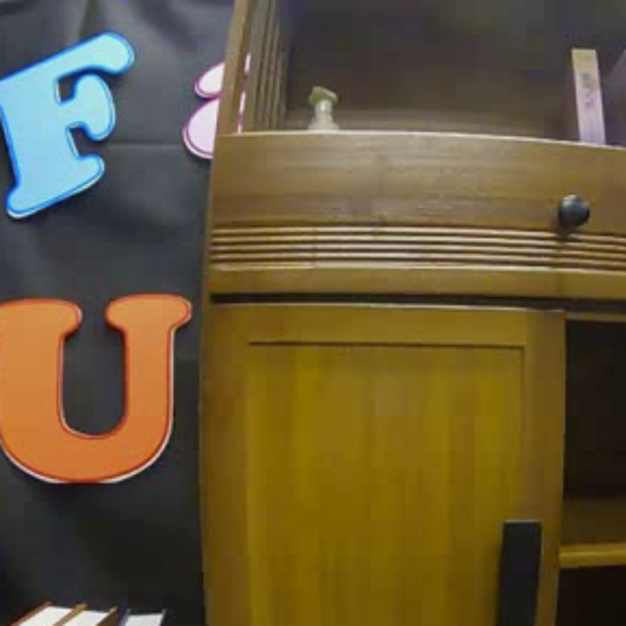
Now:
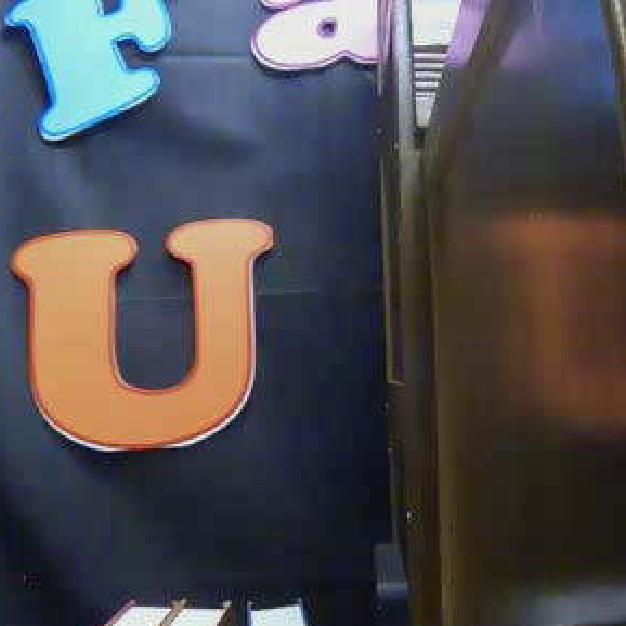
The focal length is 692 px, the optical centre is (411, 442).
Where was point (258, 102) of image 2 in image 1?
[186, 188]
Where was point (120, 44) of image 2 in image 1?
[72, 131]
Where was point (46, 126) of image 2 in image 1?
[11, 205]
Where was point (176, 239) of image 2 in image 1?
[113, 310]
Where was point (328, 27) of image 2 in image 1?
hidden
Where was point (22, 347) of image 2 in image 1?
out of view
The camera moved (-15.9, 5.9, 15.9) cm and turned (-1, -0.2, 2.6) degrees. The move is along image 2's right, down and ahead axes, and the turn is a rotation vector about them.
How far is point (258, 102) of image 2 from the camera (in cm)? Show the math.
Same point in image 1: (186, 188)
Lens distortion: too large to triangulate
Depth by eye: about 75.9 cm
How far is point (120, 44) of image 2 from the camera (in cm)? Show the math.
Same point in image 1: (72, 131)
Lens distortion: too large to triangulate
Depth by eye: about 71.7 cm
